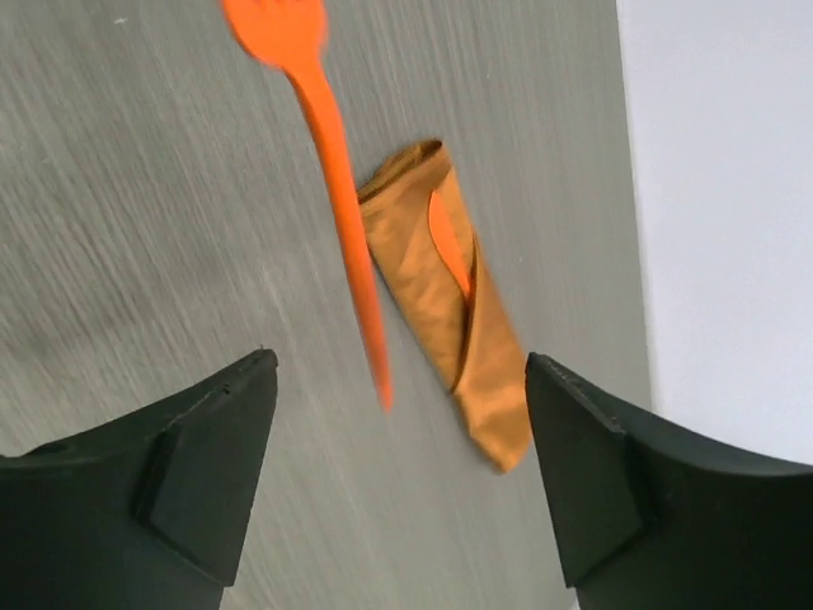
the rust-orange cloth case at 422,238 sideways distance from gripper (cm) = right 1
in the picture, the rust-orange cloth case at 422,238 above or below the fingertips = above
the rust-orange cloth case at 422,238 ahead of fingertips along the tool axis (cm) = 16
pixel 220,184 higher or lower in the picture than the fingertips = higher
